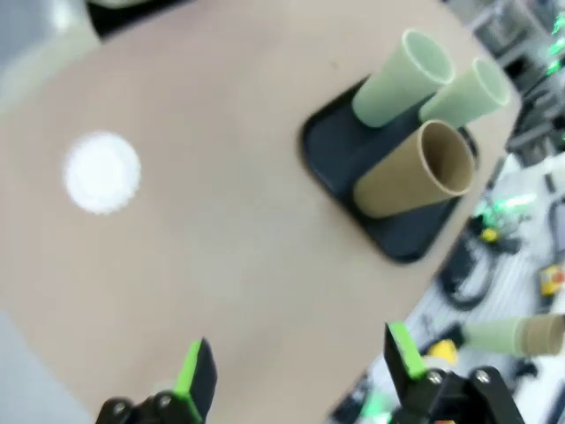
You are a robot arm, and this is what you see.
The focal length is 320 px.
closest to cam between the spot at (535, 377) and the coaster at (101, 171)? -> the coaster at (101, 171)
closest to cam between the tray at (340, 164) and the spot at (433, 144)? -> the spot at (433, 144)
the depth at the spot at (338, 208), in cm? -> 43.7 cm
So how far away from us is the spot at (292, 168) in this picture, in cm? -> 42.9 cm
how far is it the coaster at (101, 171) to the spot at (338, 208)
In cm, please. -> 31.4 cm
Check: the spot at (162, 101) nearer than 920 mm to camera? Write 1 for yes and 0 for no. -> 1
